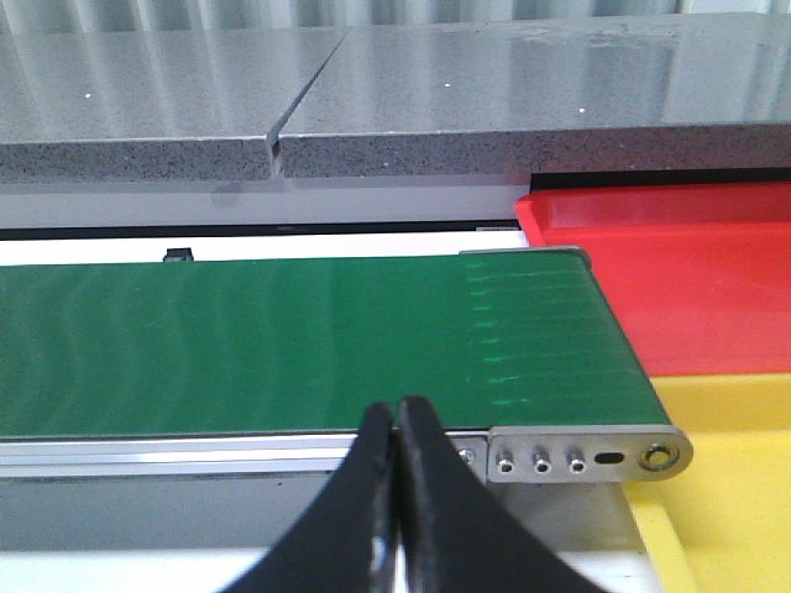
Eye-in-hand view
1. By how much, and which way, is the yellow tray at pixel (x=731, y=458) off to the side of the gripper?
171 mm right.
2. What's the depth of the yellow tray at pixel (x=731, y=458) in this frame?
Roughly 318 mm.
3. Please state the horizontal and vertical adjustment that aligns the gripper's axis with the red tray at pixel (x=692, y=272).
230 mm right, 90 mm down.
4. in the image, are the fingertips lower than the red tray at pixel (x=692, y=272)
Yes.
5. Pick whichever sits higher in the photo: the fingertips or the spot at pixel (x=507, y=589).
The fingertips.
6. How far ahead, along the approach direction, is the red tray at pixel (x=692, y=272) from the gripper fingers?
Roughly 357 mm.
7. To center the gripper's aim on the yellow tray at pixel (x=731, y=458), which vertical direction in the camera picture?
Down.
